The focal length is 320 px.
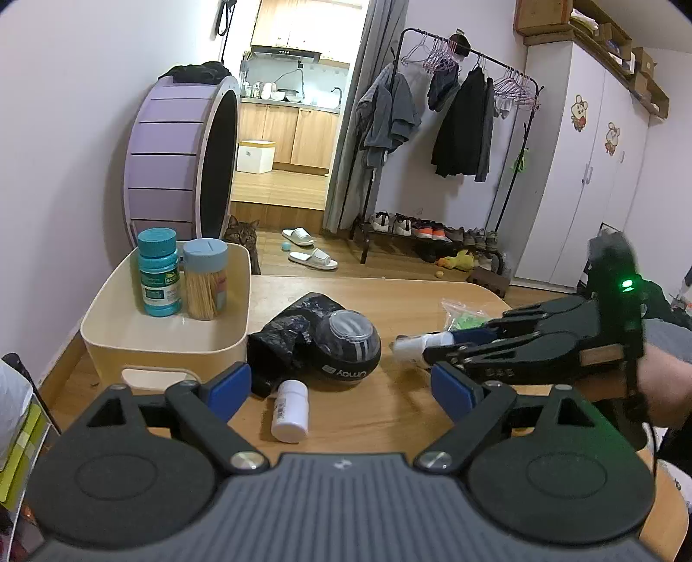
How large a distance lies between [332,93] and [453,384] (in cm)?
408.3

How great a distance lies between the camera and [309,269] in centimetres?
168.6

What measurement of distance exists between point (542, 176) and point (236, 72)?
9.672ft

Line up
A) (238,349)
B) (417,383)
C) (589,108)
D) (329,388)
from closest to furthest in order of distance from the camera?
(238,349), (329,388), (417,383), (589,108)

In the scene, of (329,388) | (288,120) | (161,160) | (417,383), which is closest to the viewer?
(329,388)

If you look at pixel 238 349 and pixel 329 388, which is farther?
pixel 329 388

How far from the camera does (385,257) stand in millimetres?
2042

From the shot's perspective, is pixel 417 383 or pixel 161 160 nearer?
pixel 417 383

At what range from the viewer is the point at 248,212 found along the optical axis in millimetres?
2078

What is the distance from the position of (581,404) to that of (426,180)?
223.3cm

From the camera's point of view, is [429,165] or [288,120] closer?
[429,165]

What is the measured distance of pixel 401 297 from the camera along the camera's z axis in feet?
1.560

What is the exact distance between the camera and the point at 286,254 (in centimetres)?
180.6

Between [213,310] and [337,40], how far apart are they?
12.633 ft

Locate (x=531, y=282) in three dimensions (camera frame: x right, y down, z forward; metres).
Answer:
(1.374, -0.048, 2.058)

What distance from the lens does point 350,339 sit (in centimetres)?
27.7

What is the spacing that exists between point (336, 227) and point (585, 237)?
1.913m

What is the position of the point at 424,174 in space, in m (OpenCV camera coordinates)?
(0.566, -0.791, 2.076)

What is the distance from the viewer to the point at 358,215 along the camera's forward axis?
203.6cm

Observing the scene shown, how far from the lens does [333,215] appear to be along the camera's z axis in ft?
6.761

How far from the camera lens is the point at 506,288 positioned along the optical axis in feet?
6.258

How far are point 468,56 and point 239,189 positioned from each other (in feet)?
6.398

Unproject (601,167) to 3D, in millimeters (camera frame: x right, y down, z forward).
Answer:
(1913, -907, 1674)
